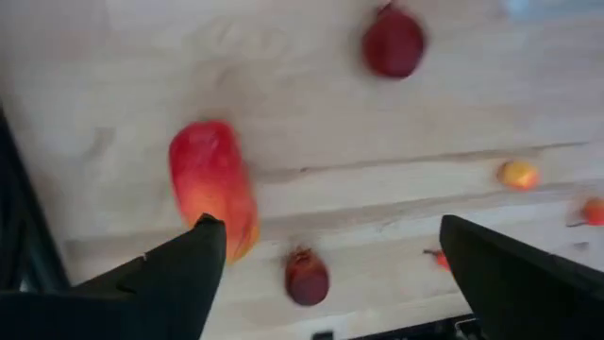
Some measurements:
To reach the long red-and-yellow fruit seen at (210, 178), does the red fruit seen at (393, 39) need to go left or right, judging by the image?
Left
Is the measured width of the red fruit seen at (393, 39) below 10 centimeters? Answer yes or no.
Yes
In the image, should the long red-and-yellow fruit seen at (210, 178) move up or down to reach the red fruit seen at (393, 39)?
Up
